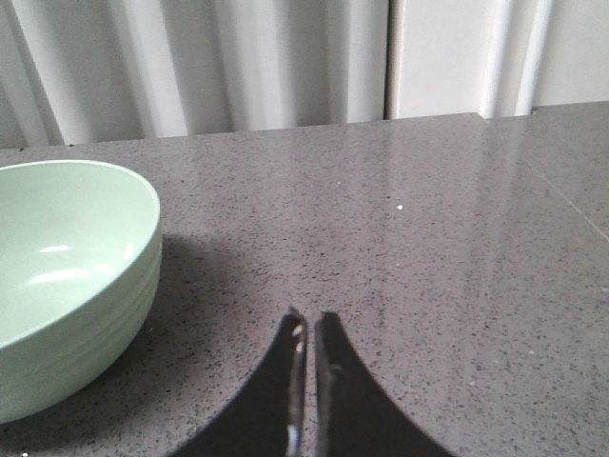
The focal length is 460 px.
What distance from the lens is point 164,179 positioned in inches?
21.09

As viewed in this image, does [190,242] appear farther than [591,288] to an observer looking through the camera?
Yes

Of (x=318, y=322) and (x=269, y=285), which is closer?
(x=318, y=322)

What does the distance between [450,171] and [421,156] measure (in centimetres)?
4.7

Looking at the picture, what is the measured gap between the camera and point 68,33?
557 mm

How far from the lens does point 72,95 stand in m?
0.595

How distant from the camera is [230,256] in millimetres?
411

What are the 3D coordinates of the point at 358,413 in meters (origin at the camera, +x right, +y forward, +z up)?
(0.008, 0.073, -0.030)

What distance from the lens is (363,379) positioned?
83 mm

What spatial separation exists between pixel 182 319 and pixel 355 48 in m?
0.411

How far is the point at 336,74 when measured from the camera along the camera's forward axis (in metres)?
0.625

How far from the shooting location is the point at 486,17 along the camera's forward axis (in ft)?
1.883

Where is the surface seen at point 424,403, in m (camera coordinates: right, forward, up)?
(0.070, 0.280, -0.110)

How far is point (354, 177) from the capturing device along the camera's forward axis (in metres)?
0.517

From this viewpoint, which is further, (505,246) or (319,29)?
(319,29)

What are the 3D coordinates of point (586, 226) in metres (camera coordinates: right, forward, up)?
(0.248, 0.419, -0.007)

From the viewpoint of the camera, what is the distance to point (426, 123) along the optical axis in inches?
24.84

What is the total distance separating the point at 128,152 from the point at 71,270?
0.879 feet

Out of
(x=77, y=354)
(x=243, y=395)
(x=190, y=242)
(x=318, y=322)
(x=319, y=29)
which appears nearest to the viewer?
(x=243, y=395)

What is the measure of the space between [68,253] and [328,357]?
0.345 metres

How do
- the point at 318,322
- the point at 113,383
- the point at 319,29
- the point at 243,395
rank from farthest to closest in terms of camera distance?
the point at 319,29
the point at 113,383
the point at 318,322
the point at 243,395

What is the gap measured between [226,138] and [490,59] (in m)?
0.355

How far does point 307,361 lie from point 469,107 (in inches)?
24.21
